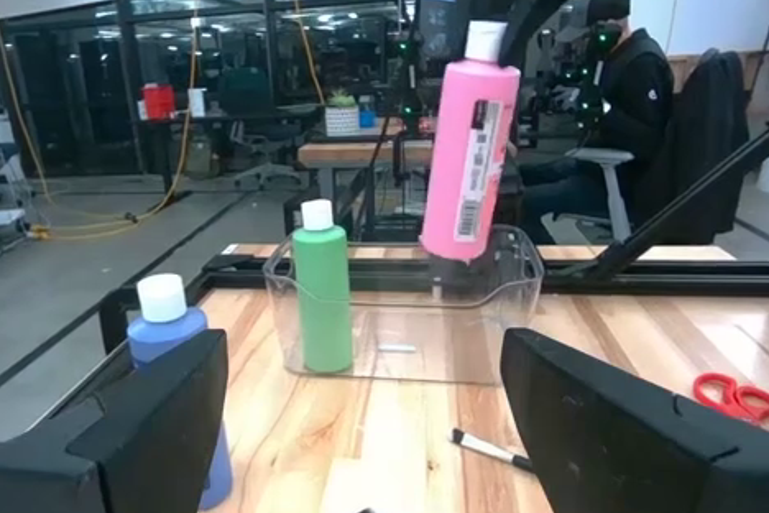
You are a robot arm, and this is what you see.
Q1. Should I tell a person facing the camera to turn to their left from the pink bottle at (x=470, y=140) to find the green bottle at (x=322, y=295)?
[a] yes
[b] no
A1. [b]

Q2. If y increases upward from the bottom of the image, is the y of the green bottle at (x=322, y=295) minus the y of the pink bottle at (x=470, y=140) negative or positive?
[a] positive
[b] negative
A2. [b]

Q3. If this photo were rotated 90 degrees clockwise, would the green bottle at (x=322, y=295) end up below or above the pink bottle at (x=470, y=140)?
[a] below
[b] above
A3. [b]

